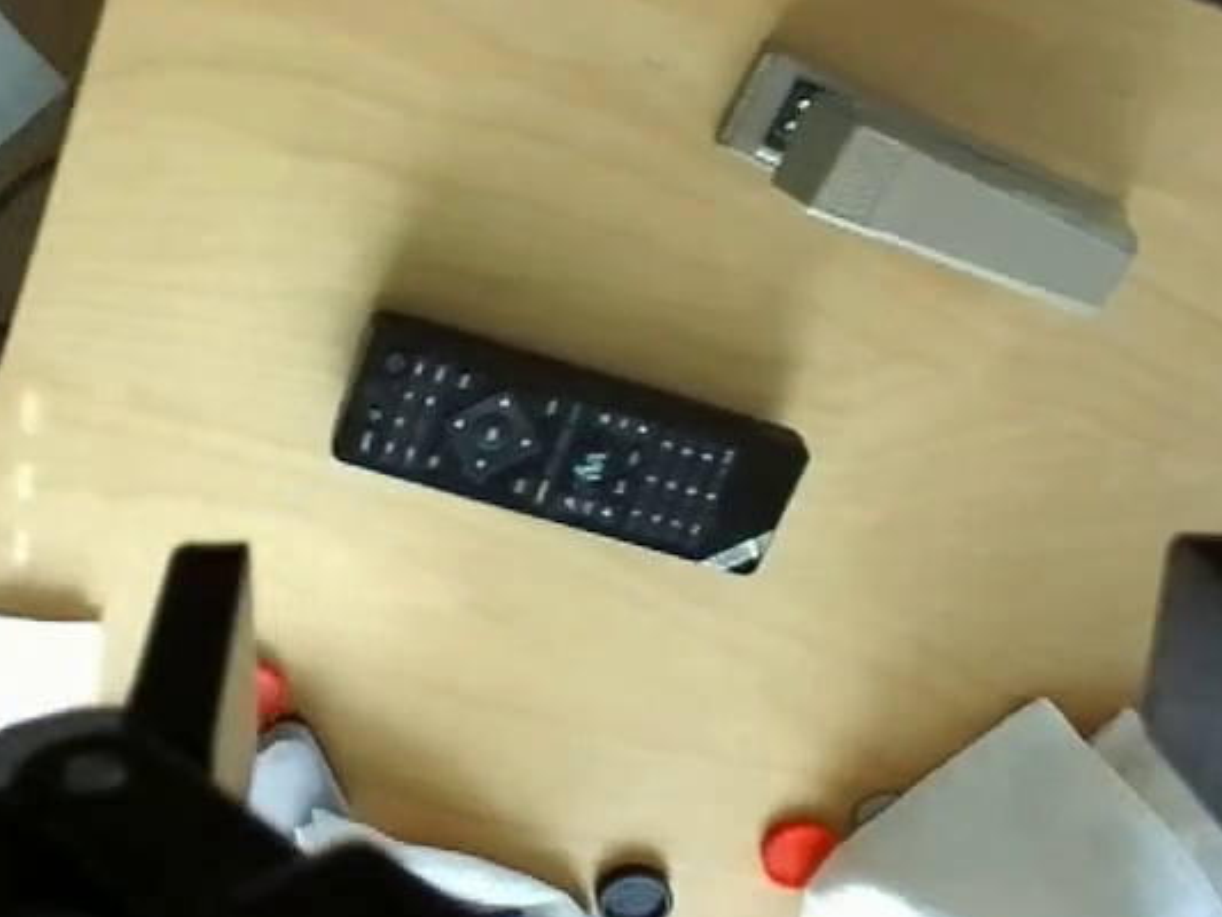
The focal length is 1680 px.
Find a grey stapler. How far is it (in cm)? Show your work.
Location: (948, 189)
Edges: (729, 103), (1123, 278)
Apparent size = √((1123 − 729)² + (278 − 103)²) = 431 px
Actual size ≈ 13.7 cm
Depth = focal length × actual size ÷ apparent size = 1680 × 13.7 ÷ 431 = 53.4 cm
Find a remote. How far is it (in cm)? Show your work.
Location: (572, 443)
Edges: (352, 382), (785, 505)
Apparent size = √((785 − 352)² + (505 − 382)²) = 450 px
Actual size ≈ 15.6 cm
Depth = focal length × actual size ÷ apparent size = 1680 × 15.6 ÷ 450 = 58.2 cm
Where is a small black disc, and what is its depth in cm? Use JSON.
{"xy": [636, 892], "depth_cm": 67.9}
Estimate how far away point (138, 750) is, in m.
0.118
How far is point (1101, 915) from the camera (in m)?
0.596
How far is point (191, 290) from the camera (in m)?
0.572
